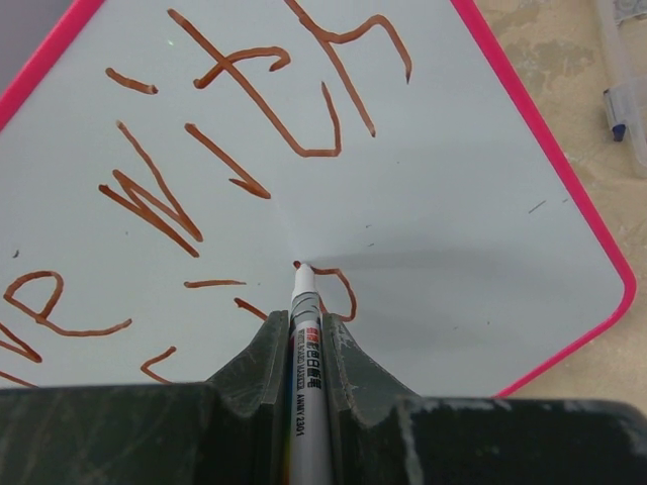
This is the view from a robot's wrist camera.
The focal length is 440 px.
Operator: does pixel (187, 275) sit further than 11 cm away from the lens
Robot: Yes.
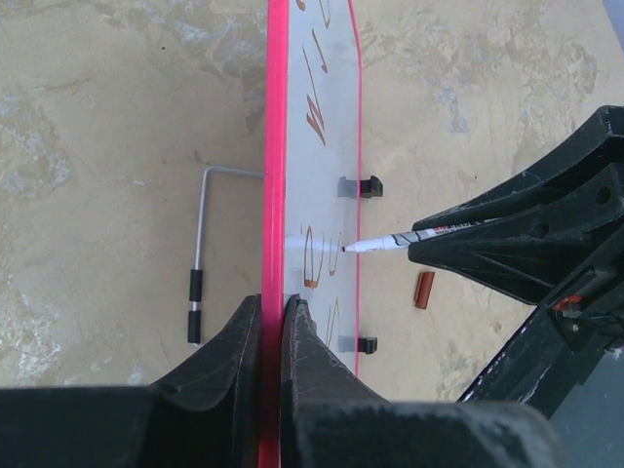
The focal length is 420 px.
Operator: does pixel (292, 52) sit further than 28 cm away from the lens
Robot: No.
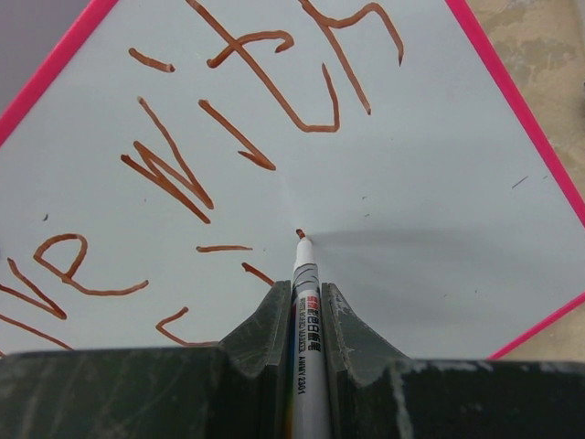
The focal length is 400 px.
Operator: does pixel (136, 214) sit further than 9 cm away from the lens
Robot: Yes.
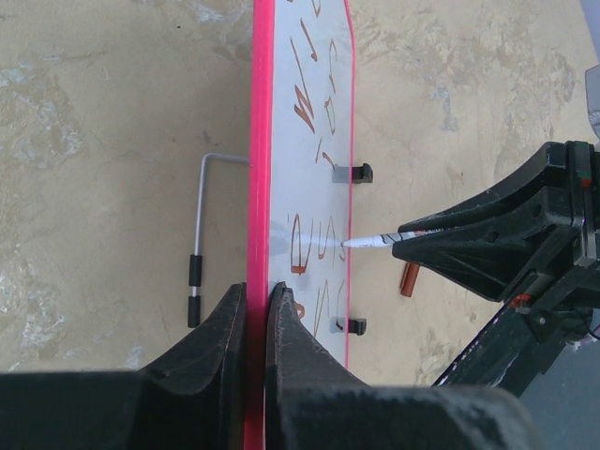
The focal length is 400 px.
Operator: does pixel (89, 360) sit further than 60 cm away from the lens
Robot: No.
